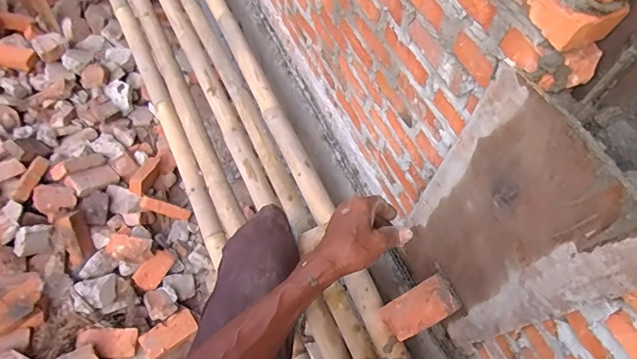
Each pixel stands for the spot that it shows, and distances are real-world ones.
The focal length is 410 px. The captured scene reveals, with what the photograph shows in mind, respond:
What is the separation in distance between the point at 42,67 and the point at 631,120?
1880mm

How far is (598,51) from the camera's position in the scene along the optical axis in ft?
1.62

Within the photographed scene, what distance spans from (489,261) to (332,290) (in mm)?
379

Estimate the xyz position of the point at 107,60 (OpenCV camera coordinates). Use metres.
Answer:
(-0.875, -0.494, 1.703)

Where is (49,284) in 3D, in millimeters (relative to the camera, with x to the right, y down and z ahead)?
(-805, 315, 1228)

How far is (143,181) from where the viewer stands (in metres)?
1.43

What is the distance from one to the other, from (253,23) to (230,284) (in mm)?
1353

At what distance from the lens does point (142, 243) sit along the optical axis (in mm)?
1270

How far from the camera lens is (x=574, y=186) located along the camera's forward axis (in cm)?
49.7

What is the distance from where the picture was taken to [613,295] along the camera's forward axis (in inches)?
19.46

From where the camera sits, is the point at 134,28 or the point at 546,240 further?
the point at 134,28

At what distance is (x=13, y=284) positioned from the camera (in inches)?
45.37

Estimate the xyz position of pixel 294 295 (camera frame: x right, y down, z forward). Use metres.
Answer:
(-0.026, 0.122, 0.430)

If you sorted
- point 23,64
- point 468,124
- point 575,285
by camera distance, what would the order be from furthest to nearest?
point 23,64 > point 468,124 > point 575,285

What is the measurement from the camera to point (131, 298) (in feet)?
4.14

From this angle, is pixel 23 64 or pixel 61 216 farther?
pixel 23 64

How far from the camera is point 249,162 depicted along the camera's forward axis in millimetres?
1131

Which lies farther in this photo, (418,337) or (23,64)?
(23,64)

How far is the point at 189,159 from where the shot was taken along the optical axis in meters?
1.14

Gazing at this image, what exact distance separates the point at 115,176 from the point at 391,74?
1085 millimetres

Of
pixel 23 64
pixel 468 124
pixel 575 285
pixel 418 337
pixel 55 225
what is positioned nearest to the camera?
pixel 575 285

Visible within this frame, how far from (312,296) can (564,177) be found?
1.121 feet

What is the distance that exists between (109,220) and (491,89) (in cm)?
128.2
